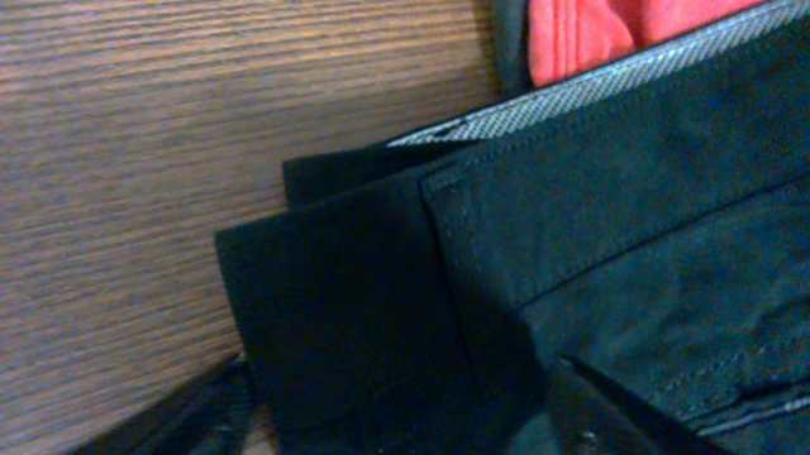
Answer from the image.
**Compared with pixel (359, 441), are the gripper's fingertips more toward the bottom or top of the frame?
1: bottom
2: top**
2

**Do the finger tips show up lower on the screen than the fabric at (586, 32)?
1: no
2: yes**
2

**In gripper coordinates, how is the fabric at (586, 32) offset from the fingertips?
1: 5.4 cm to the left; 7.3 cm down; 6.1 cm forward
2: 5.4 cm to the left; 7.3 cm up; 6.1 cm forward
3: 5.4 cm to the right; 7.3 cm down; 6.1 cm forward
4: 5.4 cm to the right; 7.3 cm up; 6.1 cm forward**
4

